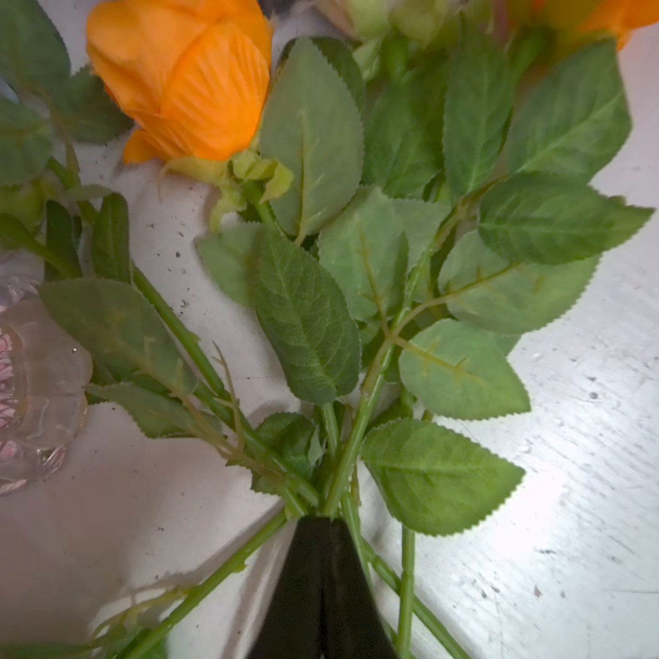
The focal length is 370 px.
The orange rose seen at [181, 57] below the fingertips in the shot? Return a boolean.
False.
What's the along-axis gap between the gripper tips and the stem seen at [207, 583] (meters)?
Roughly 0.030 m ahead of the tips.
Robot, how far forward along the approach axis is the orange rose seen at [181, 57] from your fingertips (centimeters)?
8.6 cm more.
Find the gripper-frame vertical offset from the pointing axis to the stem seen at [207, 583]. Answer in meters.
Move 0.067 m down.
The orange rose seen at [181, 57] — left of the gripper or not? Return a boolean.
True
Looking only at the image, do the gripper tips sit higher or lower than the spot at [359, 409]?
The gripper tips are lower in the image.
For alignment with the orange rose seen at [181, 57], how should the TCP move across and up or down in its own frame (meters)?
You'd move 0.045 m left and 0.107 m up.
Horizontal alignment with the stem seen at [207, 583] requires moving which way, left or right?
Left for the stem seen at [207, 583].
